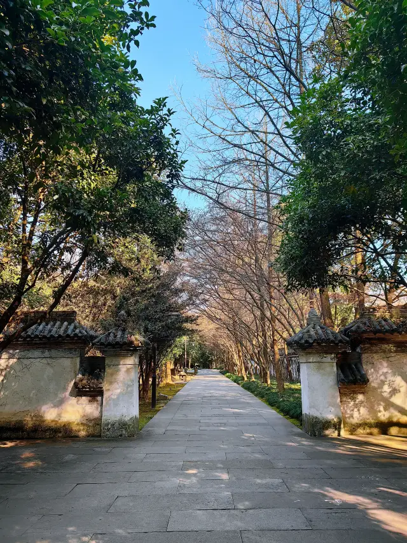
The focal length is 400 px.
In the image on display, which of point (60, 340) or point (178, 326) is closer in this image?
point (60, 340)

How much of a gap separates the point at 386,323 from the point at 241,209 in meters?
6.13

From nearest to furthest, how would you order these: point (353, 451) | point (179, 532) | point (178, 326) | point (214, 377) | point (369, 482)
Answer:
point (179, 532) < point (369, 482) < point (353, 451) < point (178, 326) < point (214, 377)

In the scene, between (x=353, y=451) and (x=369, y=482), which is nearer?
(x=369, y=482)

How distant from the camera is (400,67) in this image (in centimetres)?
409

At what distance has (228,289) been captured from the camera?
63.5ft

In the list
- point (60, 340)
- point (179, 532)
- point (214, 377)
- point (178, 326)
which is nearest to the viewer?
point (179, 532)

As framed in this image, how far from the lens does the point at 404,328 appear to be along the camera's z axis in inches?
326

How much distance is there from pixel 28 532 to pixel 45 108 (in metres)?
4.29

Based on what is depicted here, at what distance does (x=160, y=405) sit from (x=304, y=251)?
10.6m

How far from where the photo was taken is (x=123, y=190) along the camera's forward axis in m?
7.55

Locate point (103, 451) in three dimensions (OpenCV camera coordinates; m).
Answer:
(-1.87, 3.35, 7.43)

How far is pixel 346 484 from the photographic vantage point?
5219 millimetres

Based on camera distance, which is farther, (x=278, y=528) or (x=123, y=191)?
(x=123, y=191)

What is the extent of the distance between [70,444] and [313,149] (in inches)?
282

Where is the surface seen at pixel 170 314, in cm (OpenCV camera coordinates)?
(-118, 154, 1437)

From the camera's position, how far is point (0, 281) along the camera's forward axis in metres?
8.63

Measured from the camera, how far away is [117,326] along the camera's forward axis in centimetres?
924

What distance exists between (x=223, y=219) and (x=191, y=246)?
165 centimetres

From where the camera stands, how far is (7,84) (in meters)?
3.47

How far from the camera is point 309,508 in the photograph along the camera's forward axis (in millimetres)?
4422

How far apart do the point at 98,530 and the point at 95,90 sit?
489 centimetres

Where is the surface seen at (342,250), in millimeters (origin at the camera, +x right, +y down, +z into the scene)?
(2782, -420, 7965)
